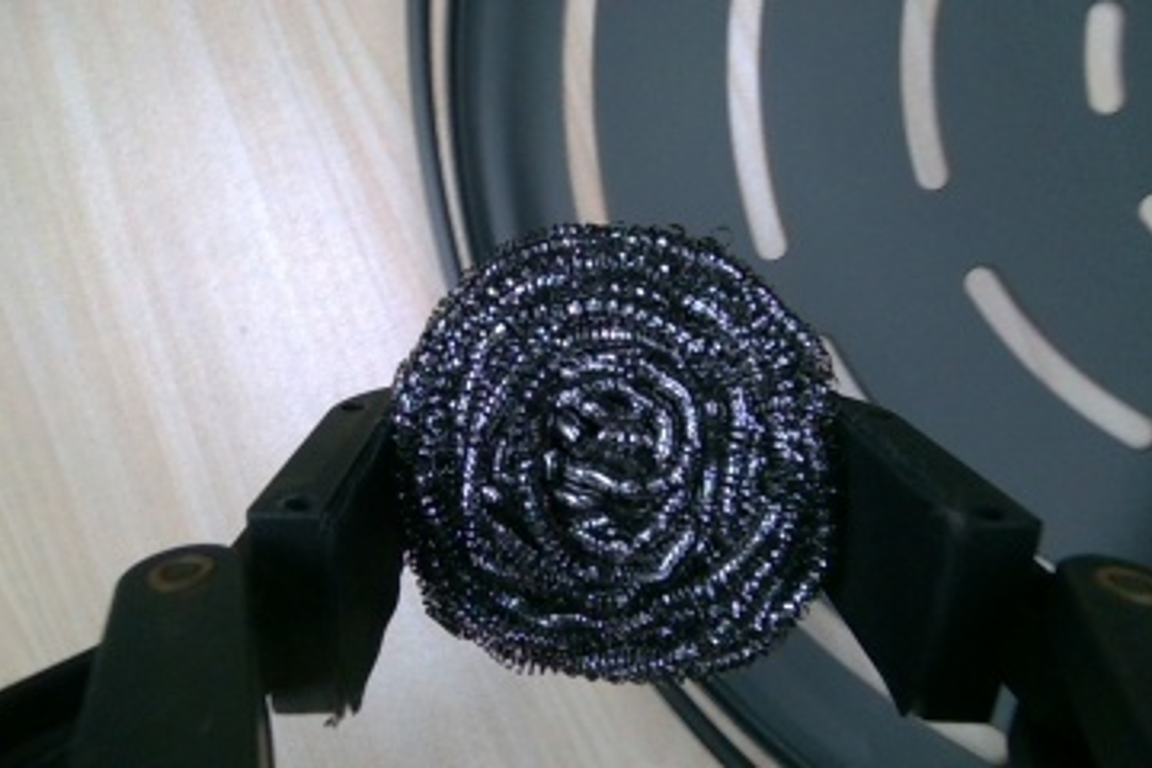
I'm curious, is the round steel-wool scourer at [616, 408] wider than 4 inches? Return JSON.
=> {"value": false}
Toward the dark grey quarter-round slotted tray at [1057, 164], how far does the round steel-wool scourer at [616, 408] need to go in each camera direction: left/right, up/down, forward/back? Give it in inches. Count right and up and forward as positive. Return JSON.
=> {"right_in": 4.5, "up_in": 2.1, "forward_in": 3.6}
